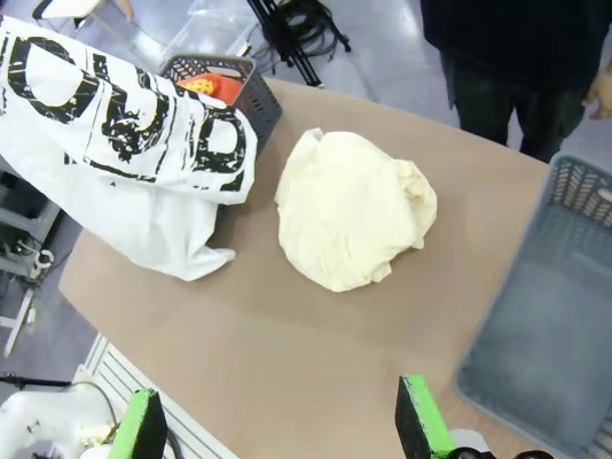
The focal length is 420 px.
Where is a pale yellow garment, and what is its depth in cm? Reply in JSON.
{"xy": [357, 205], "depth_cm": 54.1}
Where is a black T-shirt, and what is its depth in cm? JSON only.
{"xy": [542, 45], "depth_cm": 49.1}
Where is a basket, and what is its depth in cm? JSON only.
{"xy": [563, 362], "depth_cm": 44.9}
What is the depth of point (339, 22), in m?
1.807
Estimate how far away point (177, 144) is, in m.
0.493
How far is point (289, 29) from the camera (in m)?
1.748
